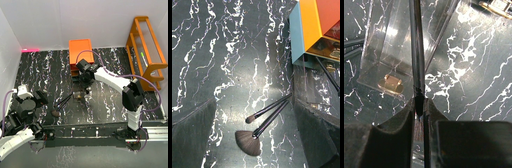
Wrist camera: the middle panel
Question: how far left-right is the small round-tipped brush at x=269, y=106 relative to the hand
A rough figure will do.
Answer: 4 cm to the right.

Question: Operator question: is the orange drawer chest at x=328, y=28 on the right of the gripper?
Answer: Yes

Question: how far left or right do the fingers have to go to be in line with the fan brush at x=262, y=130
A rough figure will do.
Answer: About 2 cm to the right.

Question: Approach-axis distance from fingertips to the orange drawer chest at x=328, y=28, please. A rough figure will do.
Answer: Looks like 24 cm.

